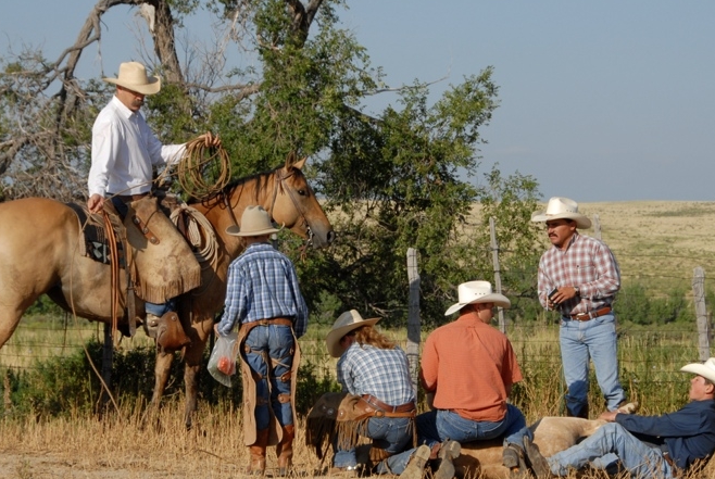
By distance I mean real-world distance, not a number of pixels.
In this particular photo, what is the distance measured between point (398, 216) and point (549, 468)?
11316mm

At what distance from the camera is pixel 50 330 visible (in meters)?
35.3

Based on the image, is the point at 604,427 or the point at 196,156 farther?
the point at 196,156

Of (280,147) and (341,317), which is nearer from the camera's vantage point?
(341,317)

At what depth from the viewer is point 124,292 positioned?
1923 centimetres

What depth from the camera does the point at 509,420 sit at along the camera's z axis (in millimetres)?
16032

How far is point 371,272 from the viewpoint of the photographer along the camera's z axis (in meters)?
27.2

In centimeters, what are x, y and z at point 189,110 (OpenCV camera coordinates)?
(-189, -146, 2623)

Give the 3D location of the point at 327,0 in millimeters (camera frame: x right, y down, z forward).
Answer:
(-368, -2947, 28739)

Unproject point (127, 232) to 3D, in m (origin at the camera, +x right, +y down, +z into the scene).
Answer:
(-1.88, -0.05, 19.10)

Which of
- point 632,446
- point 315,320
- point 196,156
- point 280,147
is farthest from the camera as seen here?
point 315,320

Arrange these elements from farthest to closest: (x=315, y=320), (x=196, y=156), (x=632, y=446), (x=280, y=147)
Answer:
1. (x=315, y=320)
2. (x=280, y=147)
3. (x=196, y=156)
4. (x=632, y=446)

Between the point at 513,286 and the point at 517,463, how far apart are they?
10722 mm

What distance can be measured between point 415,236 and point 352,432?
10.2 meters

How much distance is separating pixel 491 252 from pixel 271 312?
31.8 feet

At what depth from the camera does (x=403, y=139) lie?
2586 cm

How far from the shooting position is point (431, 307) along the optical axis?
27235 millimetres

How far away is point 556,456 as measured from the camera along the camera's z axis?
15525 mm

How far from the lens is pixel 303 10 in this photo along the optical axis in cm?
2775

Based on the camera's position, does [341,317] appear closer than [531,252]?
Yes

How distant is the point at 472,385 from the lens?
1545cm

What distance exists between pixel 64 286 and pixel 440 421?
14.6ft

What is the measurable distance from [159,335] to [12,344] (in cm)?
1071
